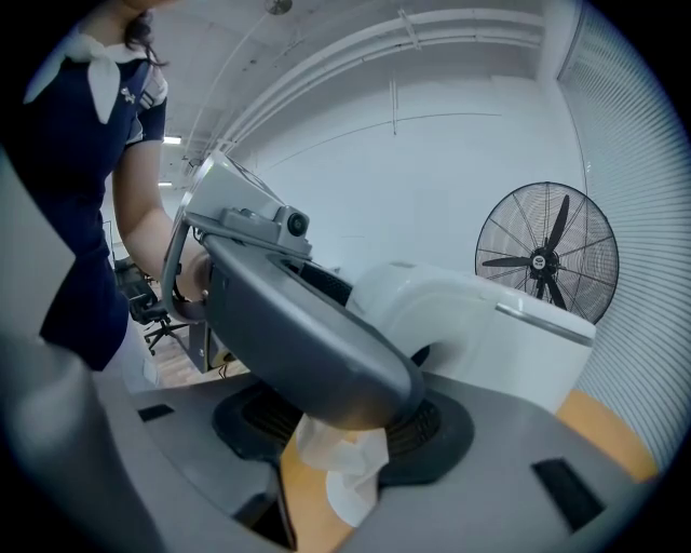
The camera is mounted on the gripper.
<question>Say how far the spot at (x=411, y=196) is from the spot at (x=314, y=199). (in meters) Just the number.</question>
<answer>1.027</answer>
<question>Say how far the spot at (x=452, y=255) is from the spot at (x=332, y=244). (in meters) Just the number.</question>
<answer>1.119</answer>
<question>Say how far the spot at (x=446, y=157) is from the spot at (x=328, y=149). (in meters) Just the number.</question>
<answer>1.149</answer>
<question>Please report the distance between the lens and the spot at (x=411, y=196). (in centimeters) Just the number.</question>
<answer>114.0</answer>
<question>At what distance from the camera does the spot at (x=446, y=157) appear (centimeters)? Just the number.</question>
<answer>92.1</answer>
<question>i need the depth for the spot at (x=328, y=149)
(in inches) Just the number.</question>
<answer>56.7</answer>
